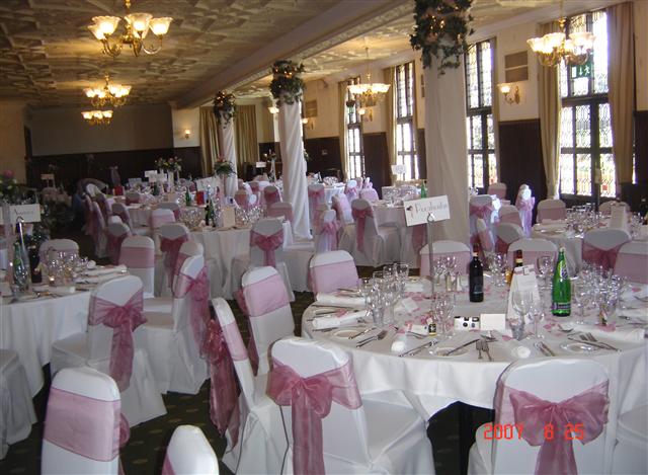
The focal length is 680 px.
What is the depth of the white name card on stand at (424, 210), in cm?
385.9
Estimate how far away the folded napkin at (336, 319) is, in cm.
372.9
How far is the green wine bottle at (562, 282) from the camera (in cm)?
364.6
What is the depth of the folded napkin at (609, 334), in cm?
322.3
